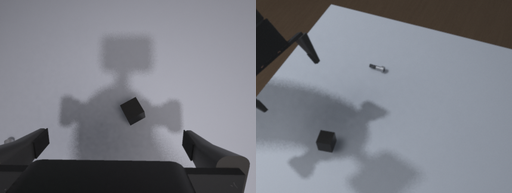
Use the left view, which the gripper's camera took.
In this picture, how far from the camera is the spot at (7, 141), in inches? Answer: 10.4 inches
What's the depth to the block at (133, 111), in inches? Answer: 9.5 inches
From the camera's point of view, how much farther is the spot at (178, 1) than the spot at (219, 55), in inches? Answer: 2.6 inches
